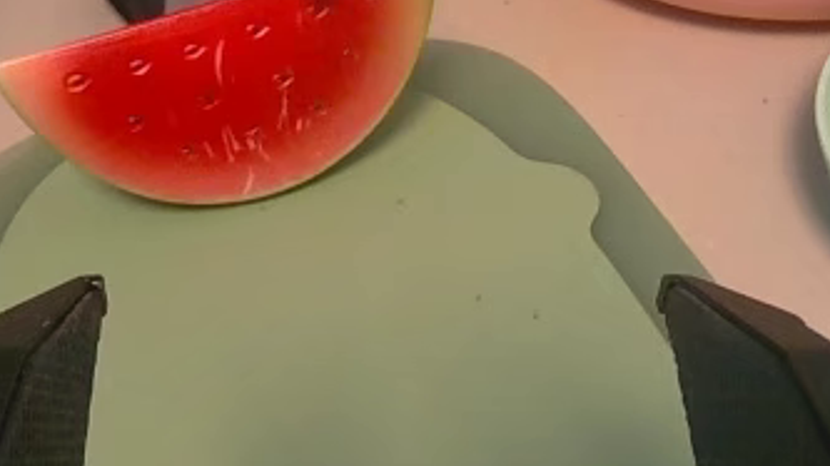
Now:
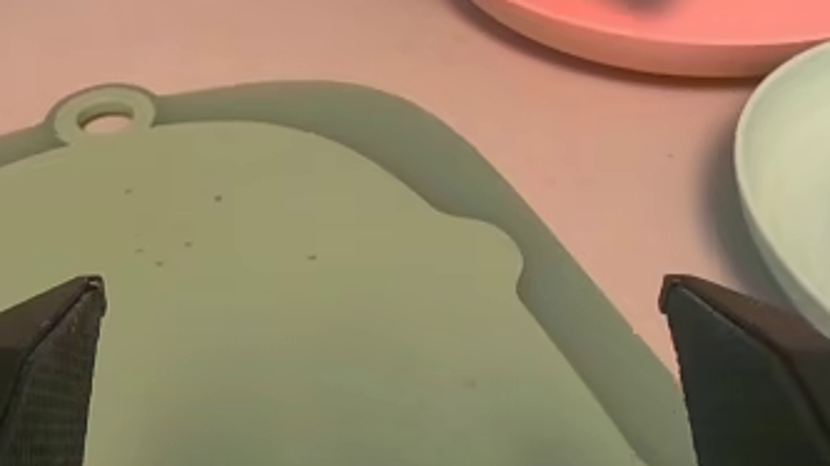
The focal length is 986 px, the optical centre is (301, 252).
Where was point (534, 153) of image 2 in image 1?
[622, 102]
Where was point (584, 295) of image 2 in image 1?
[652, 233]
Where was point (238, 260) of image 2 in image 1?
[330, 207]
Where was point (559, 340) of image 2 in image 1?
[622, 274]
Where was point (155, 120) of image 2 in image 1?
hidden
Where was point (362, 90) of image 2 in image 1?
[461, 48]
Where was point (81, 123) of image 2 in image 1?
hidden
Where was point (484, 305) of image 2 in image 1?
[554, 243]
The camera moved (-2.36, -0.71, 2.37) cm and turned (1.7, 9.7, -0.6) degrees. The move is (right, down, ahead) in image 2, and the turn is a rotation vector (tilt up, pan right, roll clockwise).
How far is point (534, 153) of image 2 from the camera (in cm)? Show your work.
Match in image 1: (622, 102)
Lens distortion: small
Corrected for the turn = (622, 102) rotated by (-1.7, -9.7, 0.6) degrees = (446, 139)
Disparity in x = 446 - 534 = -88 px
Pixels from centre = 446 - 301 = 145 px
Depth = (focal length × move right - pixels from centre × move ahead) / disparity = (986 × (-2.36) - 145 × 2.37) / (-88) = (-2326.96 - 343.65) / (-88) = -2670.61 / (-88) = 30.3 cm
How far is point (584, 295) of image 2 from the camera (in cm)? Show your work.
Match in image 1: (652, 233)
Lens distortion: small
Corrected for the turn = (652, 233) rotated by (-1.7, -9.7, 0.6) degrees = (473, 265)
Disparity in x = 473 - 584 = -111 px
Pixels from centre = 473 - 301 = 172 px
Depth = (focal length × move right - pixels from centre × move ahead) / disparity = (986 × (-2.36) - 172 × 2.37) / (-111) = (-2326.96 - 407.64) / (-111) = -2734.6 / (-111) = 24.6 cm
